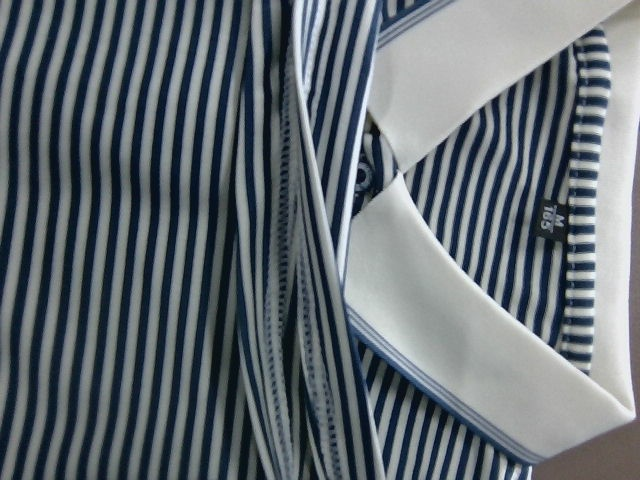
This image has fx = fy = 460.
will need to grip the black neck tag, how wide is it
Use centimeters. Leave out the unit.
1.2
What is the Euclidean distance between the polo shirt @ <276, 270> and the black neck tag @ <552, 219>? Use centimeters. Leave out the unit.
10.3
